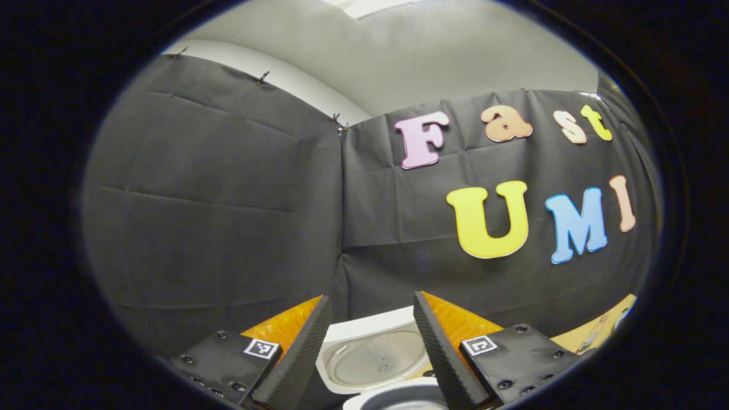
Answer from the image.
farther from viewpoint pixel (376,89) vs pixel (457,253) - Pixel (376,89).
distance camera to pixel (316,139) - 1096 mm.
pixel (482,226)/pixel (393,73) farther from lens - Pixel (393,73).
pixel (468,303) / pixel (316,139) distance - 1241 mm.
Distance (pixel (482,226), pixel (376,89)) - 2734 mm.
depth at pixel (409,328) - 252 mm.
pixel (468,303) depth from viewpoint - 601 mm.
